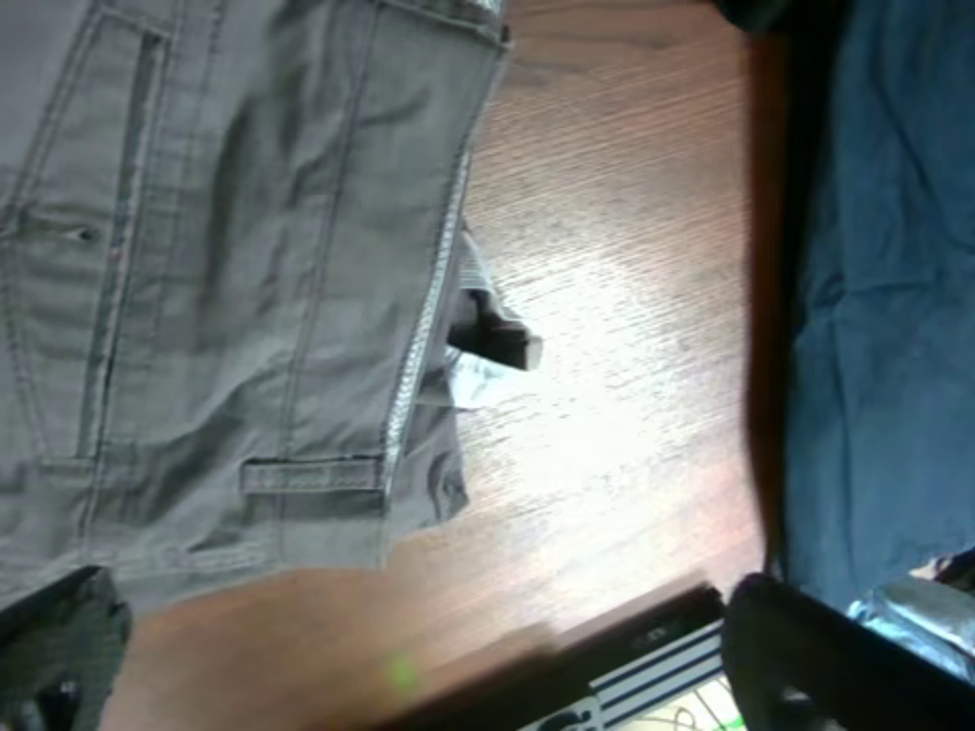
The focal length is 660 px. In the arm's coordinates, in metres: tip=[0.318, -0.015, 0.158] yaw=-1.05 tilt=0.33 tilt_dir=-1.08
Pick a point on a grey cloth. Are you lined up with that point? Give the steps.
Grey cloth: at (122, 191)
Where the gripper would land: (276, 276)
Offset right in the picture: about -0.047 m
Offset up in the picture: about 0.031 m
Picture right, in the arm's axes = (cos(yaw), sin(yaw)) = (cos(-1.05), sin(-1.05)) = (0.498, -0.867)
Picture up, in the arm's axes = (-sin(yaw), cos(yaw)) = (0.867, 0.498)
Move = offset right * picture right + offset up * picture up = -0.047 * (0.498, -0.867) + 0.031 * (0.867, 0.498) = (0.003, 0.056) m
Target = tip + move = (0.318, -0.015) + (0.003, 0.056) = (0.321, 0.041) m
Distance to move = sqrt(0.003^2 + 0.056^2) = 0.056 m
Lined up (within 0.02 m)? 0.056 >= 0.02, so no
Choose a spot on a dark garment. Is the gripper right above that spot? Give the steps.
Dark garment: at (935, 336)
Where the gripper would land: (276, 276)
Offset right in the picture: about 0.310 m
Offset up in the picture: about -0.051 m
Picture right, in the arm's axes = (cos(yaw), sin(yaw)) = (cos(-1.05), sin(-1.05)) = (0.498, -0.867)
Picture up, in the arm's axes = (-sin(yaw), cos(yaw)) = (0.867, 0.498)
Move = offset right * picture right + offset up * picture up = 0.310 * (0.498, -0.867) + (-0.051) * (0.867, 0.498) = (0.110, -0.294) m
Target = tip + move = (0.318, -0.015) + (0.110, -0.294) = (0.428, -0.309) m
Distance to move = sqrt(0.110^2 + (-0.294)^2) = 0.314 m
Lined up (within 0.02 m)? 0.314 >= 0.02, so no
